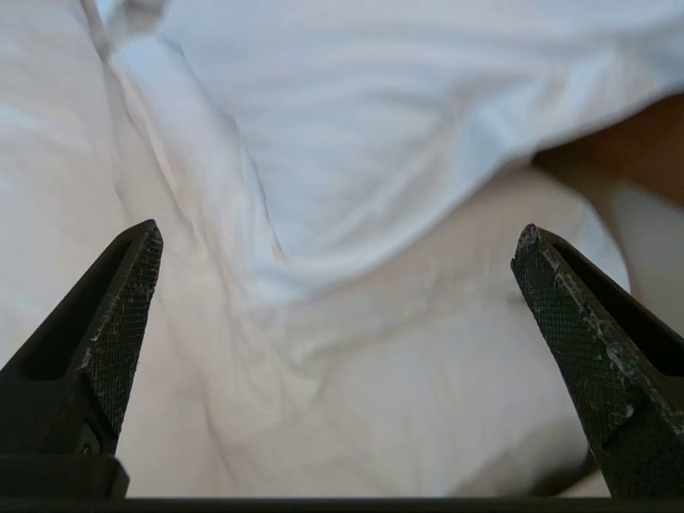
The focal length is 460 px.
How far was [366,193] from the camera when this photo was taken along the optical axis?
0.396 m

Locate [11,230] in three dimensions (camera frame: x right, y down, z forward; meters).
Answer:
(-0.251, -0.020, 0.330)

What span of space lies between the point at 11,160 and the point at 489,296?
1.564 feet

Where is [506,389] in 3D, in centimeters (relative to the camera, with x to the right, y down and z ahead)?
(15.3, 12.5, 44.3)

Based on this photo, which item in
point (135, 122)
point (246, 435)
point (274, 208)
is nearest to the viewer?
point (246, 435)

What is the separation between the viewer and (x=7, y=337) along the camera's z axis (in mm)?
279

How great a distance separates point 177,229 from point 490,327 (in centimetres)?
34.3

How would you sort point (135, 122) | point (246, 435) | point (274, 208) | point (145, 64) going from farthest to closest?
point (145, 64)
point (135, 122)
point (274, 208)
point (246, 435)

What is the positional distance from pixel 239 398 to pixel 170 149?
0.352 m

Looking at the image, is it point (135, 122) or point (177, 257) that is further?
point (135, 122)

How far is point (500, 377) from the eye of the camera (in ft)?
1.477

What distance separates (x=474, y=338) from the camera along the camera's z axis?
1.541ft

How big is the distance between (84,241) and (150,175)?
0.618 feet

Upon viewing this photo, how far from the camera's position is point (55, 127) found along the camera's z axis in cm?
46.3

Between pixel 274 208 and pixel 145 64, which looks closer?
pixel 274 208

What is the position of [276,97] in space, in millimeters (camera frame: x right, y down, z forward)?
(-63, -152, 439)

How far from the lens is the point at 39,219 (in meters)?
0.346

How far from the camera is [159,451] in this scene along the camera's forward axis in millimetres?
275

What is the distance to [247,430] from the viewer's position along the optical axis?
1.175 ft

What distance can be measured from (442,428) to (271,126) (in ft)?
1.043

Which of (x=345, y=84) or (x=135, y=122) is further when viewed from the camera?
(x=135, y=122)

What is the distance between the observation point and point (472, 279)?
477mm

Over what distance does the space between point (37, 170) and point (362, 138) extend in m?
0.286
